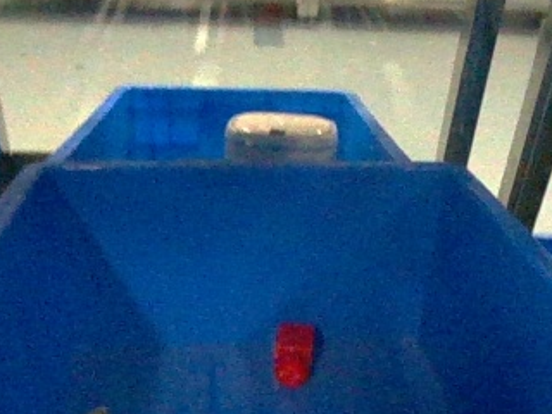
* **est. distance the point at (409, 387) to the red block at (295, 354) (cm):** 10.2
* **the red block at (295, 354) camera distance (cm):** 56.9
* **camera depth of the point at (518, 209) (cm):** 102.4
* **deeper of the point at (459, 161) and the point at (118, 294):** point at (459, 161)
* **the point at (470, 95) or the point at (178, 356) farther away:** point at (470, 95)
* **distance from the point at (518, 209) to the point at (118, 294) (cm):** 66.2
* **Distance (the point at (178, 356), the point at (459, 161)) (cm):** 58.9
